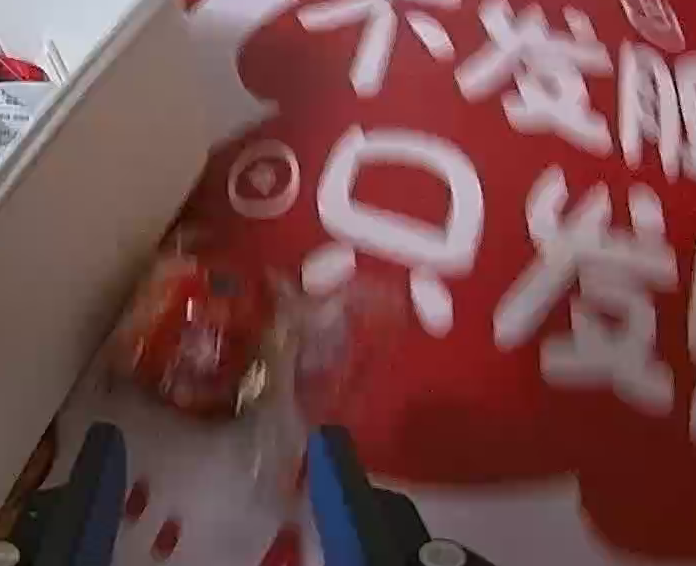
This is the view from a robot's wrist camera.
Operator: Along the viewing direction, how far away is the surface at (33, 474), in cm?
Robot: 16.6cm.
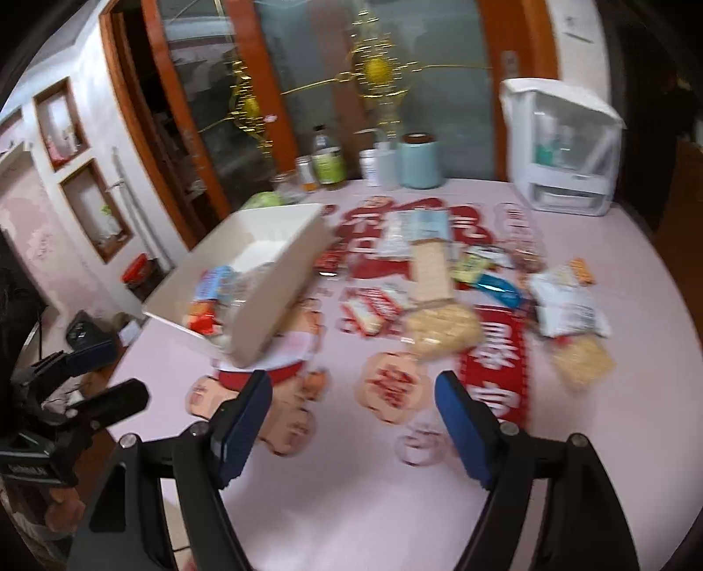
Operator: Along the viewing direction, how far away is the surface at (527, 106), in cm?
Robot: 32.8cm.
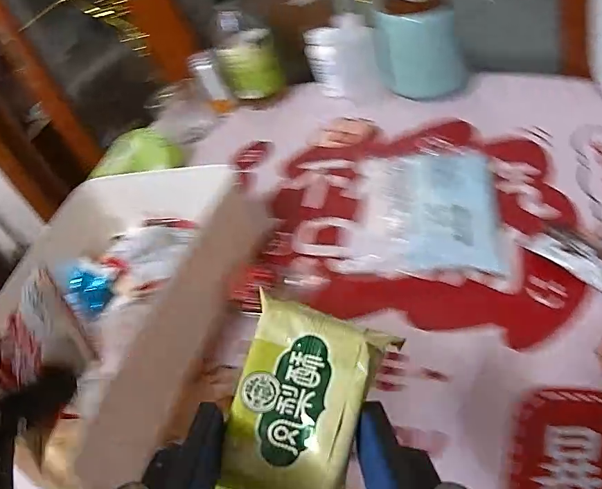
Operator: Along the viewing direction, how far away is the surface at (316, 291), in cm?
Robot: 36.6cm.
